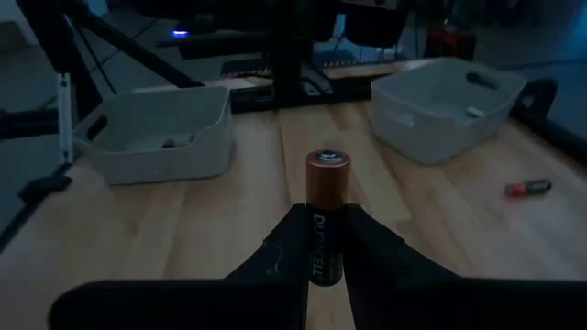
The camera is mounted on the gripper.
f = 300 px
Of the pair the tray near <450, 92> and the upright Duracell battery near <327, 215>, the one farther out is the tray.
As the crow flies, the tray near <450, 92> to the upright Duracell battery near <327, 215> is 0.522 metres.
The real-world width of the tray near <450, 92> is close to 0.193 metres.
